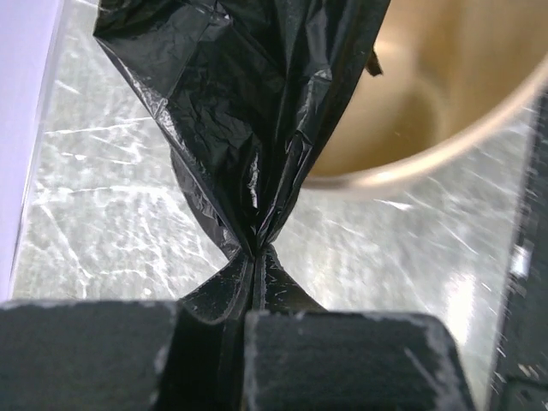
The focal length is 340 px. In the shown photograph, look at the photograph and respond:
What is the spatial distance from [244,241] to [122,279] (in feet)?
1.448

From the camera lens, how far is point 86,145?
0.543 meters

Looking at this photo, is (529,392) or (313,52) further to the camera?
(529,392)

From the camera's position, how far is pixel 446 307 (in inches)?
14.17

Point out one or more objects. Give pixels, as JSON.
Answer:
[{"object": "film", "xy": [248, 111]}]

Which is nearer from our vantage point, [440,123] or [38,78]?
[440,123]

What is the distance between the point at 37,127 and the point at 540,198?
0.744 metres

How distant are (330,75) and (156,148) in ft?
1.396

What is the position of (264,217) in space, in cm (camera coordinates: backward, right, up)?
(-12.6, -0.3, -0.4)

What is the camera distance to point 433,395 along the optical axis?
0.029 m

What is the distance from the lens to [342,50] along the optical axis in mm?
120

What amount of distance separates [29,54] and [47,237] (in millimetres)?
321

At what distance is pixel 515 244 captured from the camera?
1.130 ft

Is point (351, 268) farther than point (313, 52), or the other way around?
point (351, 268)

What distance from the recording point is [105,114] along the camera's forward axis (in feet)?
1.756

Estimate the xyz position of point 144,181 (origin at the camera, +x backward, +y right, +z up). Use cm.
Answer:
(-50.0, -19.2, 3.8)

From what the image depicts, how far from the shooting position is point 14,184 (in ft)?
1.900

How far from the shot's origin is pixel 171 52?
130mm
